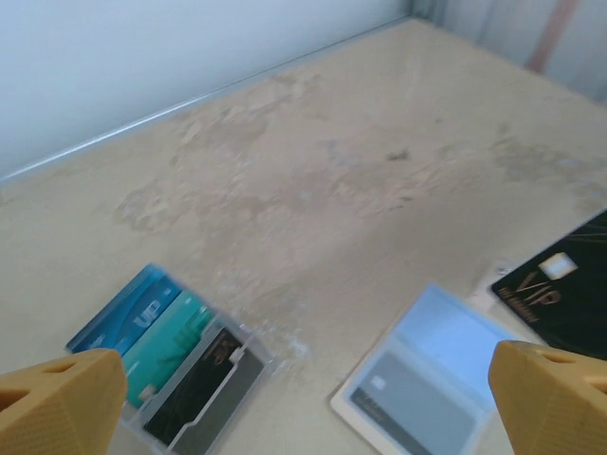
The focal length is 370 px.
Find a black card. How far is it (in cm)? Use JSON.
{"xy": [205, 376], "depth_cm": 28.0}
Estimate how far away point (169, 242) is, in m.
0.412
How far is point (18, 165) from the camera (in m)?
0.572
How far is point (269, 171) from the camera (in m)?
0.476
